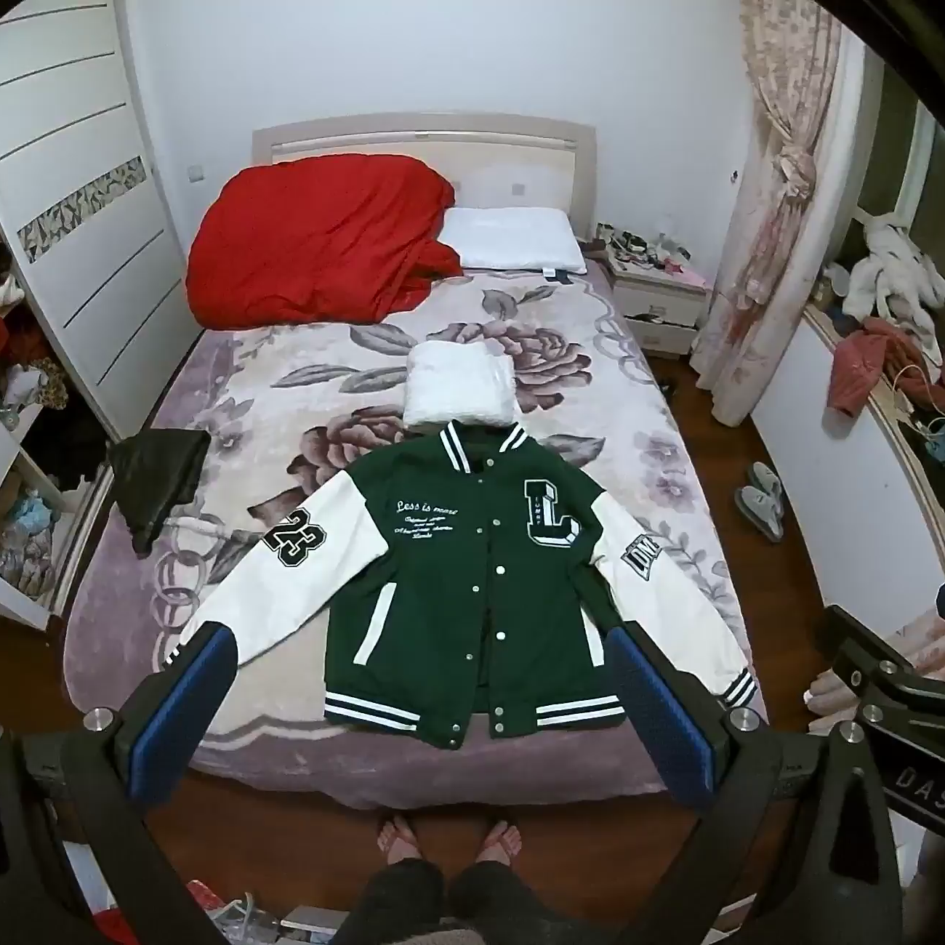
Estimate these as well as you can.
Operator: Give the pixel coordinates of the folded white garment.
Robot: (463, 385)
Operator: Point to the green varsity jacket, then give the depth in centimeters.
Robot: (459, 575), 72 cm
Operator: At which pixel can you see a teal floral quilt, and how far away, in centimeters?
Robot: no teal floral quilt visible
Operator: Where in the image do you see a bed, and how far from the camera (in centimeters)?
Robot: (241, 742), 60 cm
